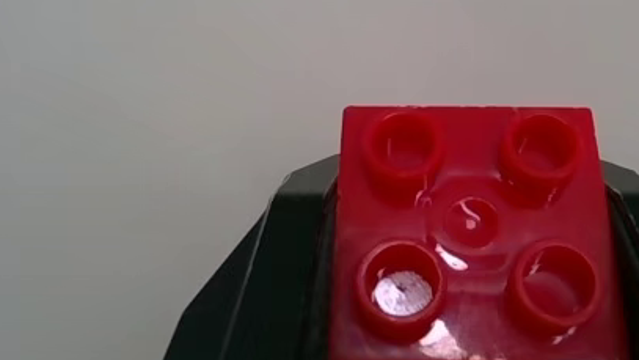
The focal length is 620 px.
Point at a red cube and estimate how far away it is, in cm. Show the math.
Position in the image: (476, 299)
Opposite edges: (333, 257), (613, 257)
Size in pixels = 613 - 333 = 280 px
True size ≈ 3.2 cm
Distance from the camera = focal length × true size / size in pixels = 620 × 3.2 / 280 = 7.1 cm
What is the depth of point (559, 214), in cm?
7.3
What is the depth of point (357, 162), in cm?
7.6
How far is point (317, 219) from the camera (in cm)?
7.0
